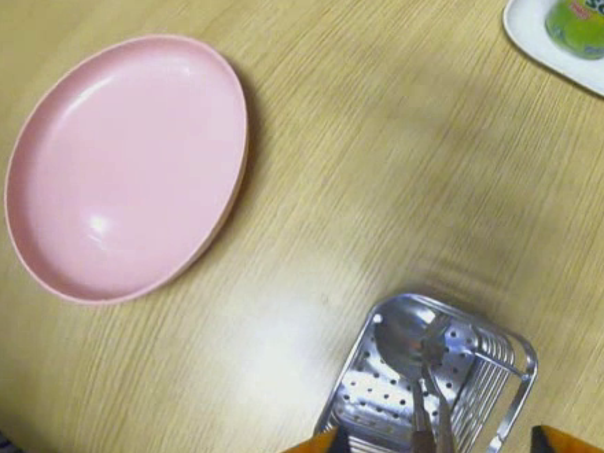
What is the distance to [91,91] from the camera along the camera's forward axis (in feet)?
1.024

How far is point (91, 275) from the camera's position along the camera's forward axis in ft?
0.960

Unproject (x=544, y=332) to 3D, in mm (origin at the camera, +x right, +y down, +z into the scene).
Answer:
(148, 77, 243)

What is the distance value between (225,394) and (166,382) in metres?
0.043

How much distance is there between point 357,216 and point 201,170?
107mm

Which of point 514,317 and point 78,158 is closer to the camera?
point 514,317

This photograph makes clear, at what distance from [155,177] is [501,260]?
0.777ft

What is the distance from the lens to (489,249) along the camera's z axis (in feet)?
0.851

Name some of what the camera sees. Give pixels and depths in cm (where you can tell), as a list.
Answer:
- pink plate (125,169): 30.4 cm
- round wooden table (404,129): 28.4 cm
- wire cutlery holder (431,390)

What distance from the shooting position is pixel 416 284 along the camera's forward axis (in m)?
0.262

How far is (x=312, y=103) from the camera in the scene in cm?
29.7

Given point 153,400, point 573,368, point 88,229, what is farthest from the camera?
point 88,229

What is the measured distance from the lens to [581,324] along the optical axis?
0.783 ft

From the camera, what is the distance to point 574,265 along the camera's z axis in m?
0.247

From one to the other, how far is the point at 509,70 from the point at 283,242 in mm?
210

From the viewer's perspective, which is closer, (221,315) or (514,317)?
(514,317)

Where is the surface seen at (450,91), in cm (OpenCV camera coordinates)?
(9.6, -10.9, 28.5)

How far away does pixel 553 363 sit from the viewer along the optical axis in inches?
9.34
